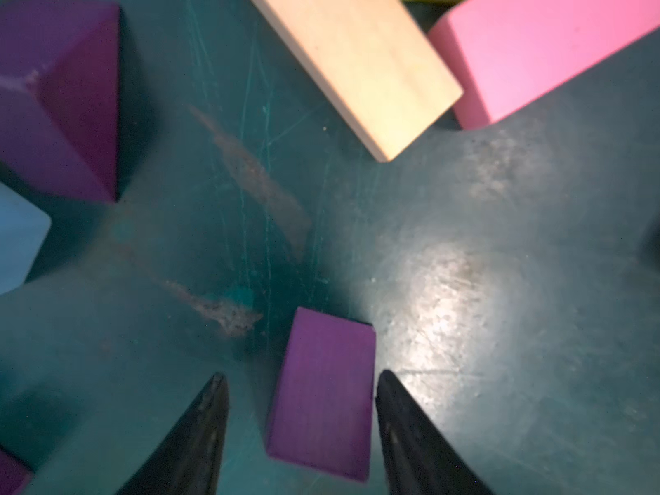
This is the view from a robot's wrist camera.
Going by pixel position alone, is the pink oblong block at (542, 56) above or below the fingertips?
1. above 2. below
1
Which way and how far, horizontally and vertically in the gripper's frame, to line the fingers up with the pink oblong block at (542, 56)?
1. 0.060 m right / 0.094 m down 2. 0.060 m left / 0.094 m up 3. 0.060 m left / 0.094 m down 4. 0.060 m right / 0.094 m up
4
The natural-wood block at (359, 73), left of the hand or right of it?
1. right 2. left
1
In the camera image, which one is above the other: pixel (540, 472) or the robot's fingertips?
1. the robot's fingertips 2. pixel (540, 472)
1
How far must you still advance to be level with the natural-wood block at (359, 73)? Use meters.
0.018 m
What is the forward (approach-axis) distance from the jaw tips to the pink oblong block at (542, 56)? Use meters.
0.018 m
